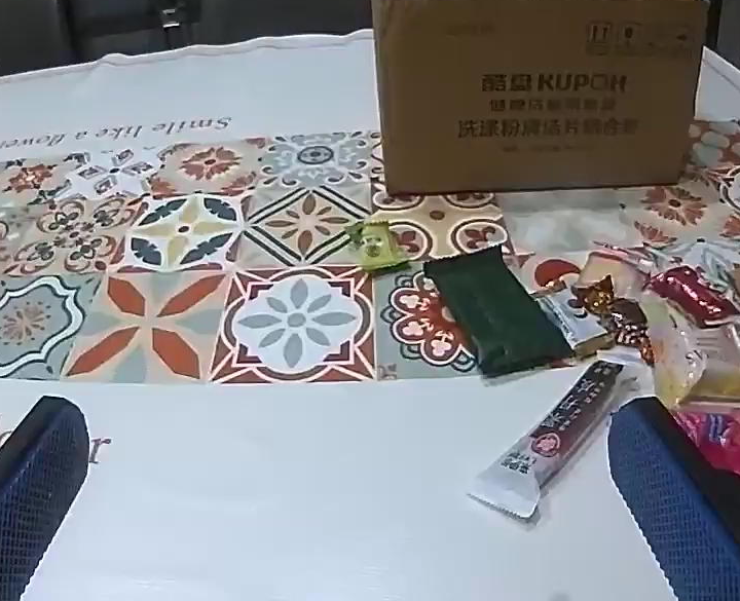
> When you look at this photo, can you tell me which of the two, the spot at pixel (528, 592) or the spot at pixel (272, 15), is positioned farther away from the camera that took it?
Looks like the spot at pixel (272, 15).
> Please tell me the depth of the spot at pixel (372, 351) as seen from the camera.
The spot at pixel (372, 351) sits about 34.1 centimeters away.
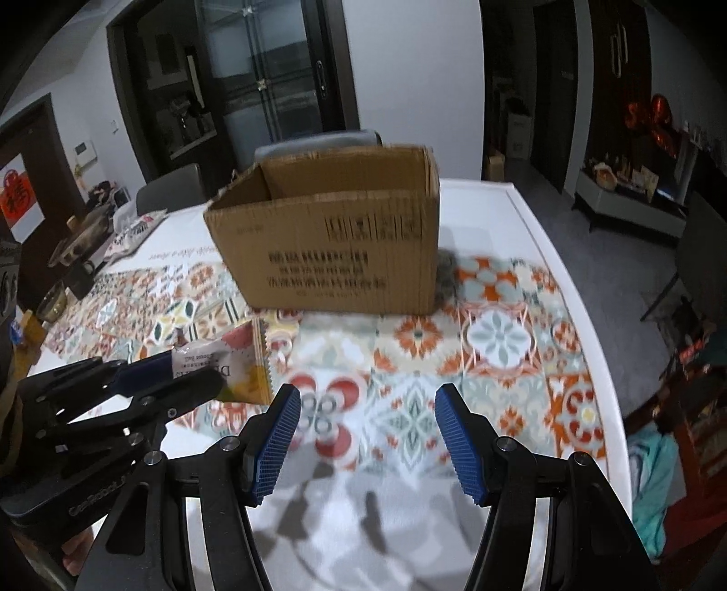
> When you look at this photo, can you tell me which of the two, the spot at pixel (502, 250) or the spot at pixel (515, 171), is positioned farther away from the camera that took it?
Looks like the spot at pixel (515, 171).
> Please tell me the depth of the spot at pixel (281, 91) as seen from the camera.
The spot at pixel (281, 91) sits about 106.1 centimeters away.
